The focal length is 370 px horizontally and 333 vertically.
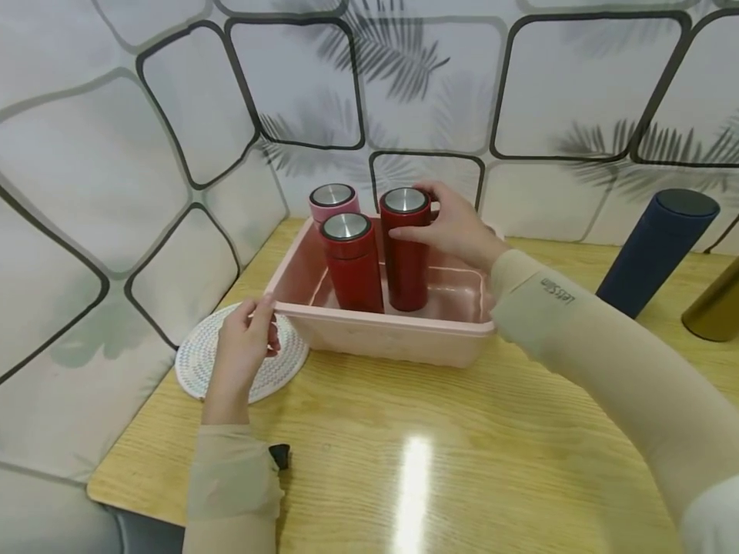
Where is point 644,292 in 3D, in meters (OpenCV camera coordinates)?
(0.376, 0.023, 0.491)

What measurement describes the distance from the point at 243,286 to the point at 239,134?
0.280 metres

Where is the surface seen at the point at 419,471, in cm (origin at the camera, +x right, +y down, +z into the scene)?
(5.7, 24.9, 42.5)

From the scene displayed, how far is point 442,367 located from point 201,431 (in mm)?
301

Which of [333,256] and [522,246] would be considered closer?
[333,256]

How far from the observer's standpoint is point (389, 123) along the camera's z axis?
22.25 inches

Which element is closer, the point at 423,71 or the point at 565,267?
the point at 423,71

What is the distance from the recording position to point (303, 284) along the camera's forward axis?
22.04 inches

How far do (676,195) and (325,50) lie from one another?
0.480 metres

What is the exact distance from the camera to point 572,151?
1.742 ft

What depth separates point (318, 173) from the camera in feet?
2.215

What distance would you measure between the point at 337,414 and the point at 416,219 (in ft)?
0.972

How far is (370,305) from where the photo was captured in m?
0.519

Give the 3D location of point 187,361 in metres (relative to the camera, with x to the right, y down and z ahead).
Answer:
(-0.264, 0.136, 0.549)

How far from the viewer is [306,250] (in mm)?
545

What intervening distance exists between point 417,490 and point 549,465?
15.4cm

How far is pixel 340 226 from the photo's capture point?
16.55 inches

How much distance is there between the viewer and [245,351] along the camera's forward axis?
394 millimetres

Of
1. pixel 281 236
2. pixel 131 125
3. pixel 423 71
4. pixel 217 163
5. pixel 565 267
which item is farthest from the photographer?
pixel 281 236

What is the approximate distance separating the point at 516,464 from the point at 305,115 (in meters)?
0.616

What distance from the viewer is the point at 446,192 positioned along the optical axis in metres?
0.420

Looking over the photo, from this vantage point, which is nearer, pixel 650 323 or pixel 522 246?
pixel 650 323

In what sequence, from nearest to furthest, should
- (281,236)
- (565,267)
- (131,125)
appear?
(131,125) < (565,267) < (281,236)
